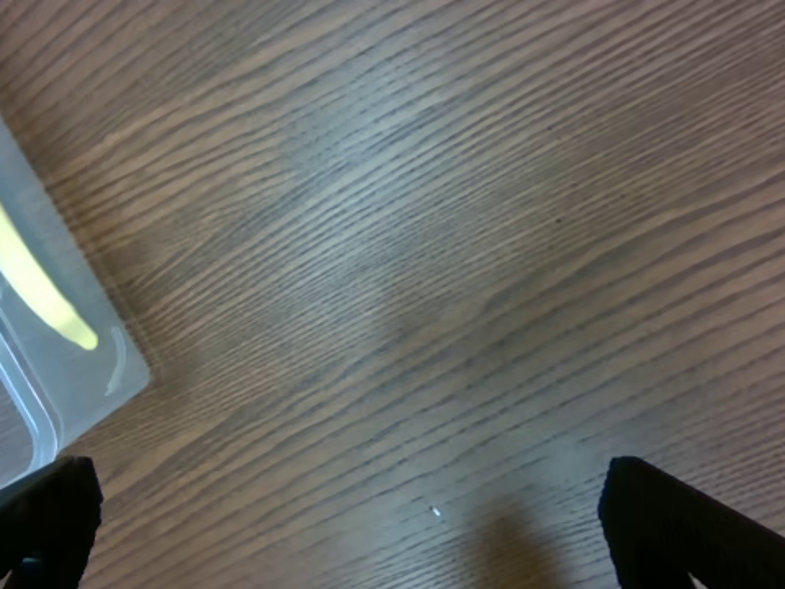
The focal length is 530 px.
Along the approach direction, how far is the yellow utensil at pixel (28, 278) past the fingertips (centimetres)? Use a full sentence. Moving straight along its axis, the tool tip reaches the level of the yellow utensil at pixel (28, 278) after 19.3 cm.
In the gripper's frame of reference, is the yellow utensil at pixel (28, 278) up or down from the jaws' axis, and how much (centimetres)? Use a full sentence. The TCP, moving up or down in the gripper's own frame to center on the yellow utensil at pixel (28, 278), needs to go 4.2 cm down.
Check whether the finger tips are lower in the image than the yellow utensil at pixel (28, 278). Yes.
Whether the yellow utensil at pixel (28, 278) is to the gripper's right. no
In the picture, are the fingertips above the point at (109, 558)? Yes.
